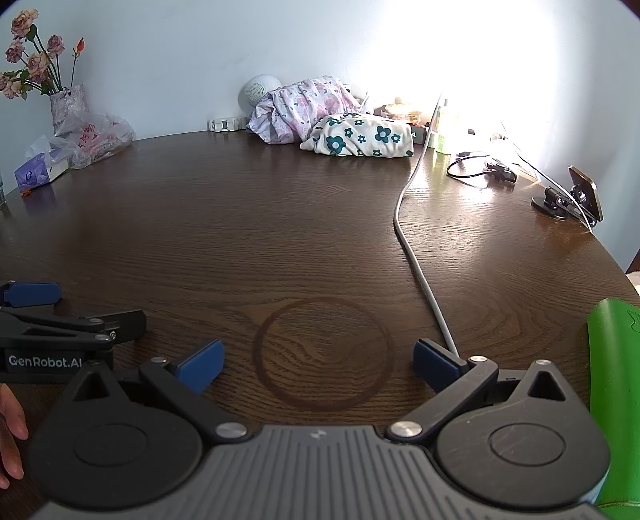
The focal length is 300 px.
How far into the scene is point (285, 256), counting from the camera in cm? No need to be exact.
24 cm.
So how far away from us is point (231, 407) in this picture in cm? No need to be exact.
13 cm.
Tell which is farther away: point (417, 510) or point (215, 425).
Point (215, 425).
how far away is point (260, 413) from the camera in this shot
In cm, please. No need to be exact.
13 cm.
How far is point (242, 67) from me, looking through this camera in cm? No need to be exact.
59 cm.
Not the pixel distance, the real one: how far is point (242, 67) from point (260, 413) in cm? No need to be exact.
76 cm.
